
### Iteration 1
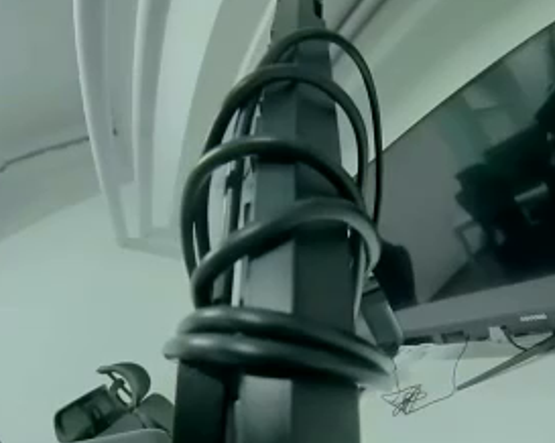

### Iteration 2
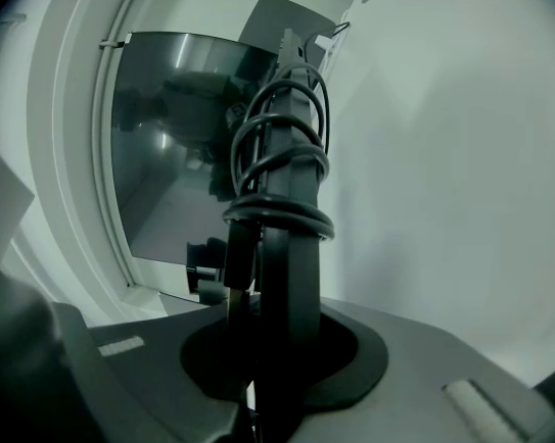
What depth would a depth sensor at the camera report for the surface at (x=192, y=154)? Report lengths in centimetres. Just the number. 29
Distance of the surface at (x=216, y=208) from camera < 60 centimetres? Yes.
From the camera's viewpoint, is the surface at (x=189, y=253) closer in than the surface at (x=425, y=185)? No.
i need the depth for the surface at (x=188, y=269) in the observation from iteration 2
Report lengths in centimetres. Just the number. 119
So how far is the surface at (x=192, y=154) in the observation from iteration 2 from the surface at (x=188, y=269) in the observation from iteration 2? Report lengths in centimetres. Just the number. 120
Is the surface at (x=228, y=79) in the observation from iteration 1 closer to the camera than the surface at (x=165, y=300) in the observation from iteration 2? No.
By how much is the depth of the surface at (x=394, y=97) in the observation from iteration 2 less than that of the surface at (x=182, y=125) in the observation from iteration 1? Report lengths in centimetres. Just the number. 148
